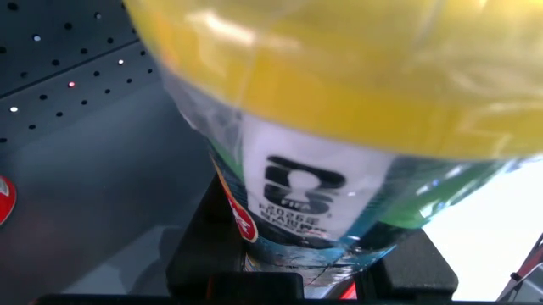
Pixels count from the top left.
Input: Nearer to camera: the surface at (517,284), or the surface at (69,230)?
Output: The surface at (69,230).
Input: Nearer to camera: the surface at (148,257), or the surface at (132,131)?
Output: The surface at (148,257).
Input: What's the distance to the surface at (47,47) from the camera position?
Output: 23.1 cm.
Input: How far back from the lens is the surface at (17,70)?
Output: 22.7 cm.
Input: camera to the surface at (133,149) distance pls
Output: 27.2 cm.
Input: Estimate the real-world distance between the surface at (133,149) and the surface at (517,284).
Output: 50.2 cm.
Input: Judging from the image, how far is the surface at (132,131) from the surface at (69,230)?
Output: 10.6 cm.
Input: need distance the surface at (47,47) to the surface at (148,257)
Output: 19.7 cm.
